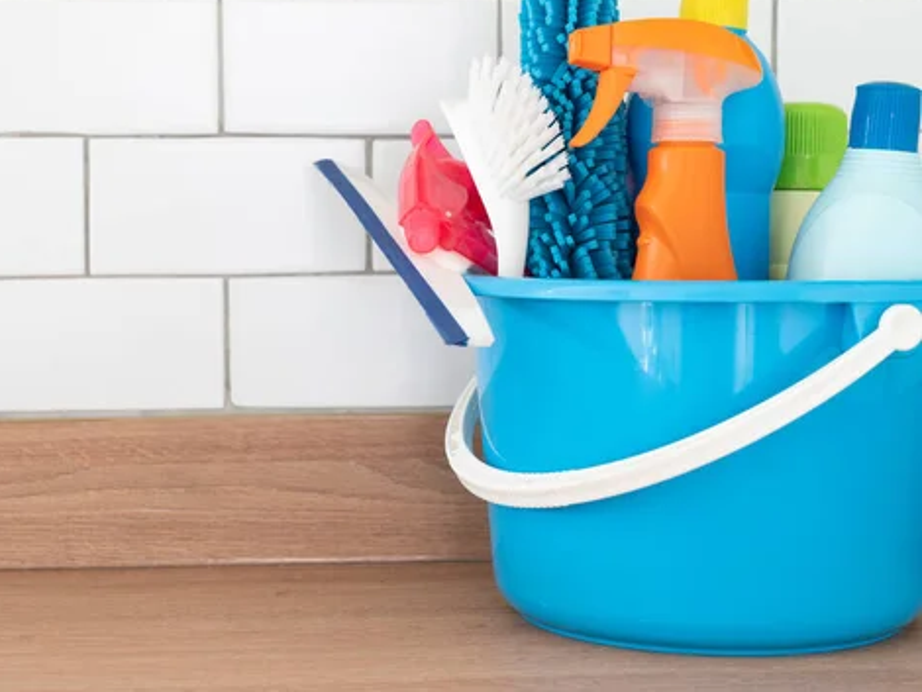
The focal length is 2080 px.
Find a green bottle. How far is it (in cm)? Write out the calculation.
Pixel: (803, 173)
Edge pixels: (771, 279), (824, 104)
Apparent size = √((824 − 771)² + (279 − 104)²) = 183 px
Physical size ≈ 11.3 cm
Distance from the camera = focal length × physical size ÷ apparent size = 2080 × 11.3 ÷ 183 = 128.4 cm
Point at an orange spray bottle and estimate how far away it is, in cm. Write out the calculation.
Pixel: (677, 134)
Edge pixels: (656, 20), (695, 279)
Apparent size = √((695 − 656)² + (279 − 20)²) = 262 px
Physical size ≈ 14.9 cm
Distance from the camera = focal length × physical size ÷ apparent size = 2080 × 14.9 ÷ 262 = 118.3 cm
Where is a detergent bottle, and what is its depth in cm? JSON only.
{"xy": [738, 116], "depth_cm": 123.5}
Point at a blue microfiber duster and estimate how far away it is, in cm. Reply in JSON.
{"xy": [569, 91], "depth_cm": 121.8}
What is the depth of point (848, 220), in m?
1.185
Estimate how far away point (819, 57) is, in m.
1.414
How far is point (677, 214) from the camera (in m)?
1.186
